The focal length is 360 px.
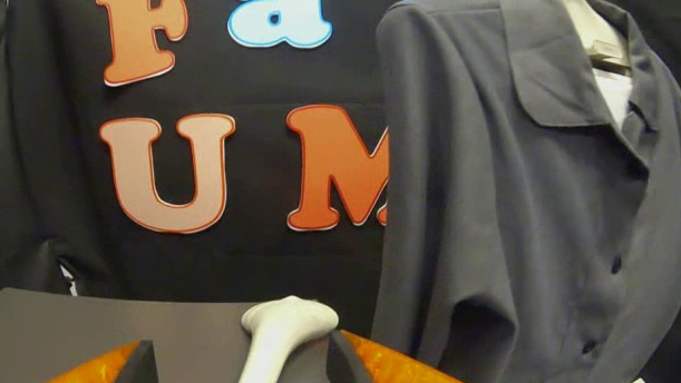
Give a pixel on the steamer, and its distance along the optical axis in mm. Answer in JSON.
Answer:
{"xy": [264, 371], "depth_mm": 315}

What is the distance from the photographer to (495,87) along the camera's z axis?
238mm

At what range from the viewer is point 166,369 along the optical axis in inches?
12.89

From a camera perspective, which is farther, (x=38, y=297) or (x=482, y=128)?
(x=38, y=297)

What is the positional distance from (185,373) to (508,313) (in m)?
0.327

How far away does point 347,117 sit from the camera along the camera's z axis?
833 mm

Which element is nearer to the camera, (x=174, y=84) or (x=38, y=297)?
(x=38, y=297)

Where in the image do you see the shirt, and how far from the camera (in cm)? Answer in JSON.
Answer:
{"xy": [517, 205], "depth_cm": 23.8}

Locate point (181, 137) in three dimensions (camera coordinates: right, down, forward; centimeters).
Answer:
(-37.6, -15.3, 80.6)

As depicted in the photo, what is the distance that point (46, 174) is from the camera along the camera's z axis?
2.501 feet

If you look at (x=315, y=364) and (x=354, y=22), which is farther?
(x=354, y=22)

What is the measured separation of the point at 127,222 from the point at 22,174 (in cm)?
35.7

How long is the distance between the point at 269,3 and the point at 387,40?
26.67 inches

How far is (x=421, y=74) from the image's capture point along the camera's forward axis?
247 millimetres

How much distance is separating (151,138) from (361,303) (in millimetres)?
731

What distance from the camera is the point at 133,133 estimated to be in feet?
2.591

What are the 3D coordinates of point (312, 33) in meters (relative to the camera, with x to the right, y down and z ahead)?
(-0.045, -0.437, 0.813)

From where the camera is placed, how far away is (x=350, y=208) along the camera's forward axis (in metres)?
0.860

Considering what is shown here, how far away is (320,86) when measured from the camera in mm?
834
